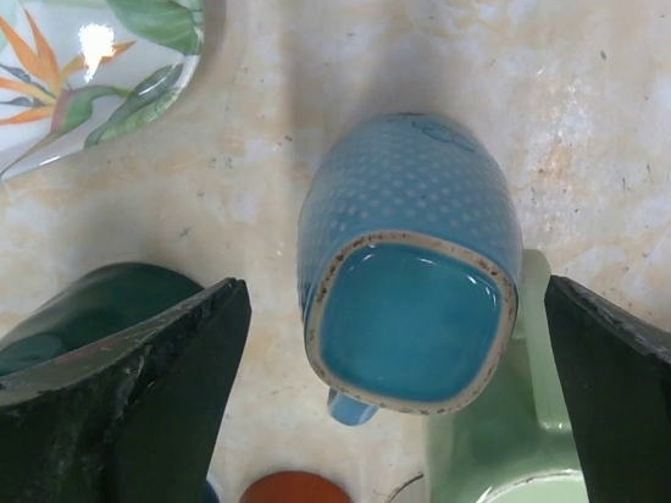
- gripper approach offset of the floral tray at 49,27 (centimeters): 10.6
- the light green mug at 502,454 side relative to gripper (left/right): right
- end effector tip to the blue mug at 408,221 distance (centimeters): 3.1
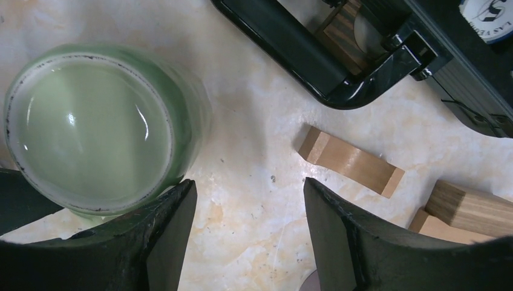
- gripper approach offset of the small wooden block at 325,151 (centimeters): 4.4
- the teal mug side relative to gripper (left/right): left
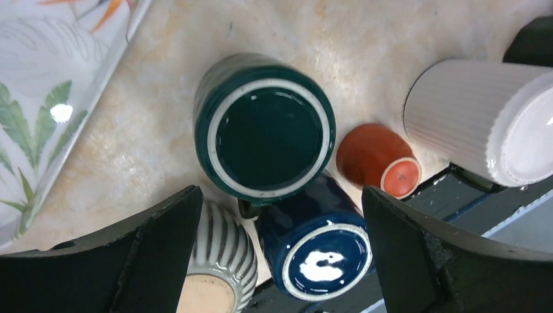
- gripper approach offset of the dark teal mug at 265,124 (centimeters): 3.1
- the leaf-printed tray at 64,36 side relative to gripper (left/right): left
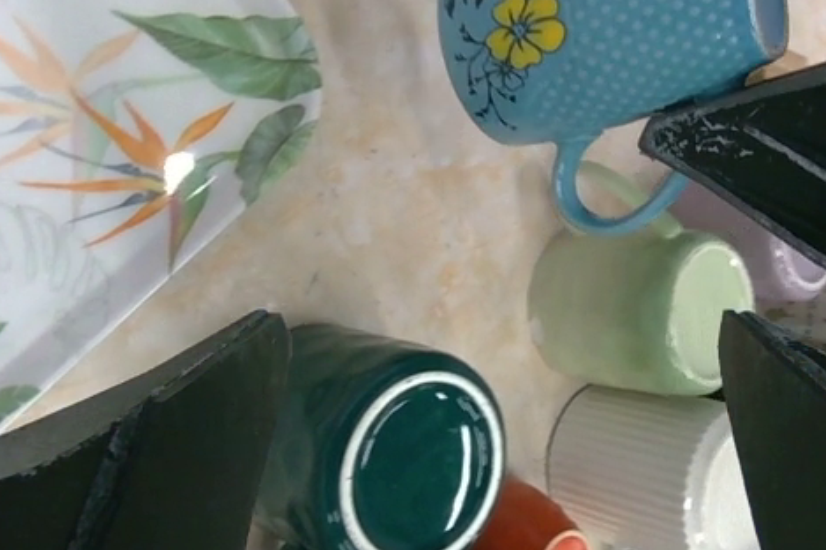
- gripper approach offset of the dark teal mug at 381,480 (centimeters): 2.0
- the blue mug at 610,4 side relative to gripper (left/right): right
